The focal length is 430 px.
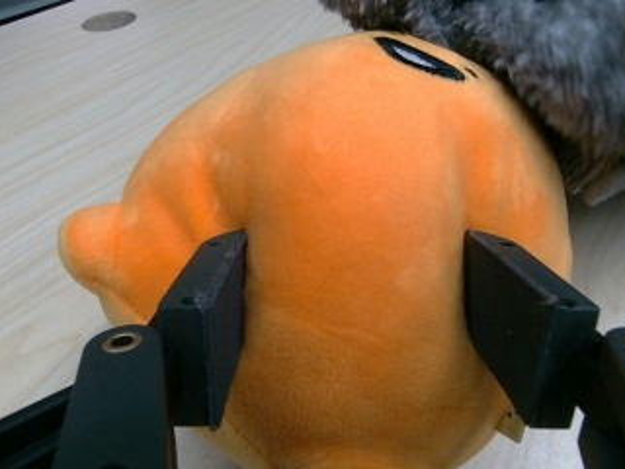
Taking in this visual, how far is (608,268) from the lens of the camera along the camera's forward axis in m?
0.177

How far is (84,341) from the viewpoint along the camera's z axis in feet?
0.552

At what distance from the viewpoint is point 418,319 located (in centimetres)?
8.0

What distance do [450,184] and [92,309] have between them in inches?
6.22

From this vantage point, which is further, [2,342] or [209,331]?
[2,342]

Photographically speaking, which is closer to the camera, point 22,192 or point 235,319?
point 235,319

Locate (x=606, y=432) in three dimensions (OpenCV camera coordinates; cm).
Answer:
(4.2, 2.8, 5.9)

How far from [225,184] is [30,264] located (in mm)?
156

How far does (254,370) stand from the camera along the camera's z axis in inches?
3.42

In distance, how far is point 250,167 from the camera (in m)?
0.086

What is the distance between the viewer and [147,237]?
0.318ft

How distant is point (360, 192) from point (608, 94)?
0.288 feet

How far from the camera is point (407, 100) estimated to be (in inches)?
3.36

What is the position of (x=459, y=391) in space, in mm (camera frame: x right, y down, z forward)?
(29, 31, 84)

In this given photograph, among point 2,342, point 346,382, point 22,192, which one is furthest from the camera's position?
point 22,192

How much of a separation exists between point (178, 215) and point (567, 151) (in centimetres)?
11.3

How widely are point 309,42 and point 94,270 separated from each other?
0.965ft

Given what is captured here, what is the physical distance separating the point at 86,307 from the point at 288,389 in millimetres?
131

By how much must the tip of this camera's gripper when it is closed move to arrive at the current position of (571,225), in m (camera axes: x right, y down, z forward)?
(0.109, -0.012, 0.081)

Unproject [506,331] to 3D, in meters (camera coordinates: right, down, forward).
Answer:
(0.034, 0.017, 0.074)

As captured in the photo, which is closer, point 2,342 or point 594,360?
point 594,360

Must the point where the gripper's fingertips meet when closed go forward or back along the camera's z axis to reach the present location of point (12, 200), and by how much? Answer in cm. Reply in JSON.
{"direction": "forward", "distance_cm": 11.5}

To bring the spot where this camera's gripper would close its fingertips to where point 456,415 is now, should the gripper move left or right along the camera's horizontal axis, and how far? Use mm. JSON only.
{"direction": "right", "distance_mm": 18}

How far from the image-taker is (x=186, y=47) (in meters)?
0.345

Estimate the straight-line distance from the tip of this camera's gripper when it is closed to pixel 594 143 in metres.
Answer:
0.079

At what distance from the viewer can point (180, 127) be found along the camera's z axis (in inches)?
3.94

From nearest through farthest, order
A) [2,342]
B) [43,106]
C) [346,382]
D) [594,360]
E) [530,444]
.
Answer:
[594,360] < [346,382] < [530,444] < [2,342] < [43,106]
